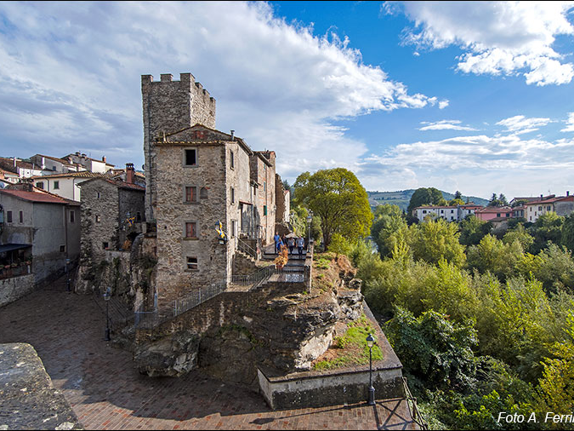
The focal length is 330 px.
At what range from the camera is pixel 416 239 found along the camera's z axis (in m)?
55.8

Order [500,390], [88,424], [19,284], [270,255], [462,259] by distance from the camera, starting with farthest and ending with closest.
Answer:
[462,259] → [270,255] → [500,390] → [88,424] → [19,284]

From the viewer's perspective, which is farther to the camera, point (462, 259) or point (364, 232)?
point (462, 259)

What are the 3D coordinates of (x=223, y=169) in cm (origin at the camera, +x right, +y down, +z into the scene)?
(-406, -295, 2091)

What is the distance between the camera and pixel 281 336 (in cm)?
1761

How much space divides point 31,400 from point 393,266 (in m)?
32.4

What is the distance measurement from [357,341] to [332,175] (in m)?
20.3

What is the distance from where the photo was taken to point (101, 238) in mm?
29463

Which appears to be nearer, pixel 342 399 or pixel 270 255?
pixel 342 399

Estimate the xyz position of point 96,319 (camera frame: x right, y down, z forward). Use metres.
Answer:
(-14.51, 7.94, 25.09)

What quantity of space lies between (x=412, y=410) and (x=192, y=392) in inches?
462

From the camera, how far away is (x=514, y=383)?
17.2 meters

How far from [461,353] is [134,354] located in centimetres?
1997

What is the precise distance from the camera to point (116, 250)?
2863 centimetres

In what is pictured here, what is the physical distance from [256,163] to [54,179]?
2475 centimetres

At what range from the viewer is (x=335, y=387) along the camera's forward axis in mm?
17018

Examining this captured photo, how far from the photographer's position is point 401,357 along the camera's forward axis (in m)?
20.9

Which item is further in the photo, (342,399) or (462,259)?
(462,259)

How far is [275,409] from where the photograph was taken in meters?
16.7

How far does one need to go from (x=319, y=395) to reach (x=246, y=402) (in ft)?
12.8

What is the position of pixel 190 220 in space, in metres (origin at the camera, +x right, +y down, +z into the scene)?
(-6.17, 0.30, 21.07)

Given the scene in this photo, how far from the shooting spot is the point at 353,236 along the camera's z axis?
36.0 meters

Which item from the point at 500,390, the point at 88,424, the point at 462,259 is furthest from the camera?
the point at 462,259
